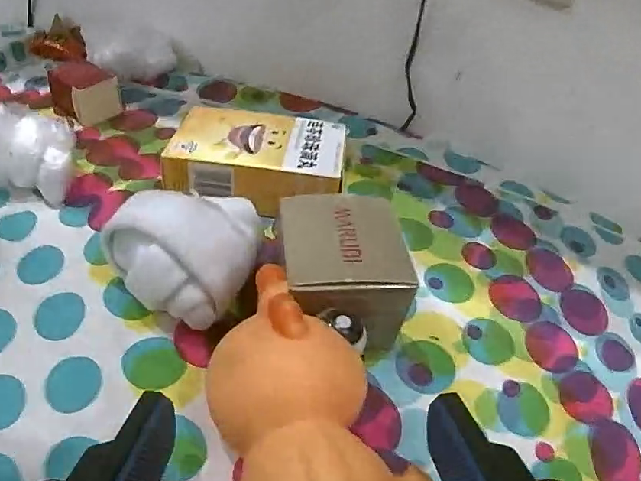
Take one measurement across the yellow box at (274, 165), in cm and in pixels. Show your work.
Real size ≈ 8.4 cm
Edges: (164, 151), (342, 174)
Size in pixels = √((342 - 164)² + (174 - 151)²) = 179 px
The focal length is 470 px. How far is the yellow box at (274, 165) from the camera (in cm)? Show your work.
Depth = focal length × real size / size in pixels = 470 × 8.4 / 179 = 22.1 cm
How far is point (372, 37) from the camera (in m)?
0.265
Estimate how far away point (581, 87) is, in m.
0.223
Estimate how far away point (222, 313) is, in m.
0.165
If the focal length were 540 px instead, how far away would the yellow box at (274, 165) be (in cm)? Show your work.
Depth = focal length × real size / size in pixels = 540 × 8.4 / 179 = 25.3 cm
